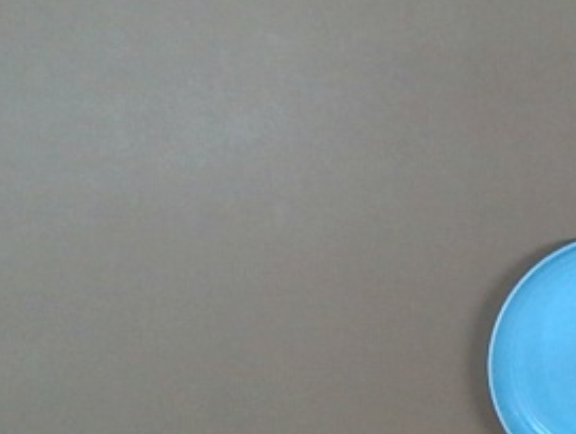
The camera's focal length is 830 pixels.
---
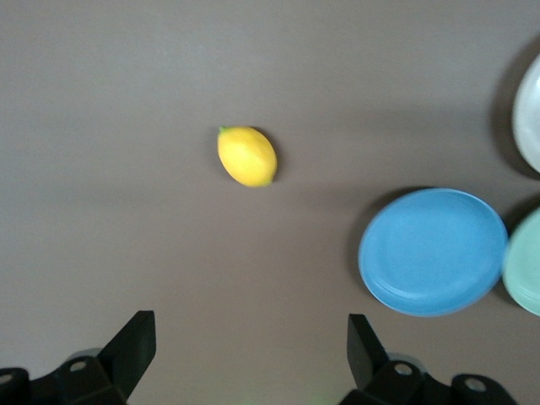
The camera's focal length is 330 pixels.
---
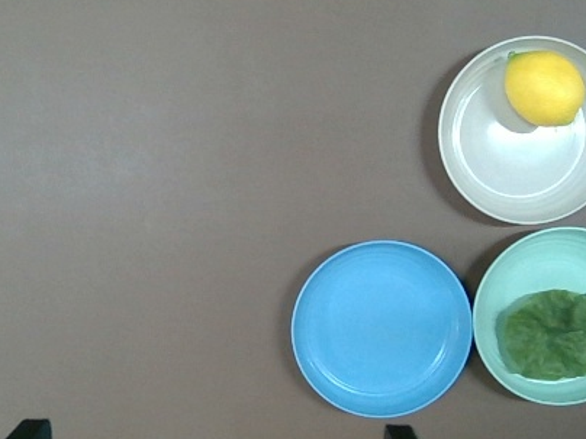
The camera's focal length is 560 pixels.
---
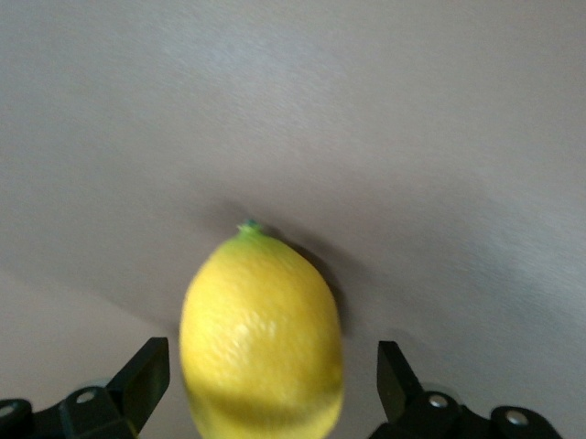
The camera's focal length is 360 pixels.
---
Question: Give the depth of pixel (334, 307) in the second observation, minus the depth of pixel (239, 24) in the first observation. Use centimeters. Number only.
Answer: -12.0

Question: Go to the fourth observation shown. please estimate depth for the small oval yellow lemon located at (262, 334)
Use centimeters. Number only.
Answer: 11.8

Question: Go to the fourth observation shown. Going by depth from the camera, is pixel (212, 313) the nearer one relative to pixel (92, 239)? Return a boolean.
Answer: true

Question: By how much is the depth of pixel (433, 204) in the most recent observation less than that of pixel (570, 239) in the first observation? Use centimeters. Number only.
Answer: 44.7

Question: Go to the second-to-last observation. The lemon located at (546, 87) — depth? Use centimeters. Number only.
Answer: 59.0

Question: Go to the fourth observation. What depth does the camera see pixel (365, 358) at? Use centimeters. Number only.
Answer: 16.8

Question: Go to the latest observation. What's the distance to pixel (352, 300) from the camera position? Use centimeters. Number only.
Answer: 16.3

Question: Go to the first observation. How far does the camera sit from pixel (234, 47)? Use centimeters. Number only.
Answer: 64.3

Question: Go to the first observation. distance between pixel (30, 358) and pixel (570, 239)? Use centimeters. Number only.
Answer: 43.2

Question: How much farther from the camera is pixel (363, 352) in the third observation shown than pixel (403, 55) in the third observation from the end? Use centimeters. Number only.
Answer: 23.9

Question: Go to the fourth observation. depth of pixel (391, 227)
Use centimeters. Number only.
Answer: 15.5

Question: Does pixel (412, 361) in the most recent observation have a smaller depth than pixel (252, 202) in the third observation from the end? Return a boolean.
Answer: true

